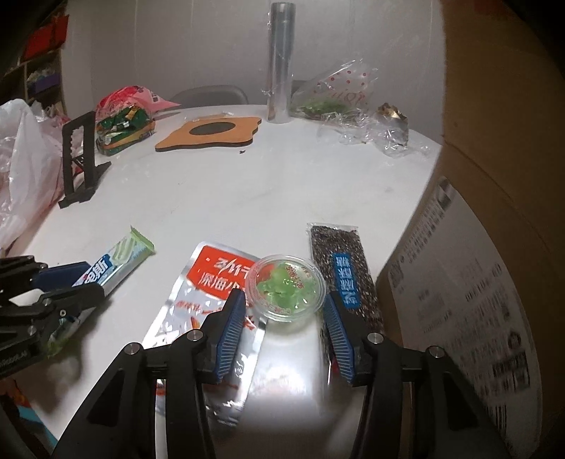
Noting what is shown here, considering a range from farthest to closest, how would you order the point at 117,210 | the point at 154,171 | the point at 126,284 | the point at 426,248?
the point at 154,171 → the point at 117,210 → the point at 126,284 → the point at 426,248

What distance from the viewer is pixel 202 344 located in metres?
0.073

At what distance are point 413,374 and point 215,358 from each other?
0.077m

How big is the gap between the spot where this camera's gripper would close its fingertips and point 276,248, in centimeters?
5.5

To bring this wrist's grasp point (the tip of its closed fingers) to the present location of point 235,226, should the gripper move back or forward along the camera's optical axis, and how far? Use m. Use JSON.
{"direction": "forward", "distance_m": 0.063}

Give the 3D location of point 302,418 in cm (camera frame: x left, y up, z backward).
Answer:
(-1.1, -9.7, -8.8)

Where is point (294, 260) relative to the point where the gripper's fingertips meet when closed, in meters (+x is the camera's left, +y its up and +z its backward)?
(-0.007, 0.024, -0.004)

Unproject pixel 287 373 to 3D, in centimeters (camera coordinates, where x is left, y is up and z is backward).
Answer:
(-0.3, -7.7, -10.8)

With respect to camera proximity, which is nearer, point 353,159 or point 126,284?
point 126,284

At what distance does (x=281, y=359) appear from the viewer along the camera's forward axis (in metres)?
0.114

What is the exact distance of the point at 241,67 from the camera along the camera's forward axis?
814 mm

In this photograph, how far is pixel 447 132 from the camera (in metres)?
0.062

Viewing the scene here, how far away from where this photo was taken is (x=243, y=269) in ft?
0.497

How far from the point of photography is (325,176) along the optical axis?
267 mm

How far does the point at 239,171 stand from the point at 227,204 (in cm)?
7.5

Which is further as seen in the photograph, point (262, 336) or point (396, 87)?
point (396, 87)

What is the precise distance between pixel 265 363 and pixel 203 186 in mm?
202

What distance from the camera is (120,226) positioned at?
0.186 m

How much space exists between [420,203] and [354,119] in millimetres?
408

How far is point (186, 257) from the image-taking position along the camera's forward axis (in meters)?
0.164

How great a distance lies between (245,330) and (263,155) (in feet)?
0.836

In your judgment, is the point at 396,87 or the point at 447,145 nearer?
the point at 447,145

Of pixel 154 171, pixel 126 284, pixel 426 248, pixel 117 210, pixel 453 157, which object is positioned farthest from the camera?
pixel 154 171

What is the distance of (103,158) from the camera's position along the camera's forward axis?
336mm

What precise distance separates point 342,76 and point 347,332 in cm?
47.4

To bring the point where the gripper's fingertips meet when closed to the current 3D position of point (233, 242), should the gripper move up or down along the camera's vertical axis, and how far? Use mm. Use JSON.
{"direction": "up", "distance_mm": 35}

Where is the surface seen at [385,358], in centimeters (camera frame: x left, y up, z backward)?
(-3.8, -4.3, -6.4)
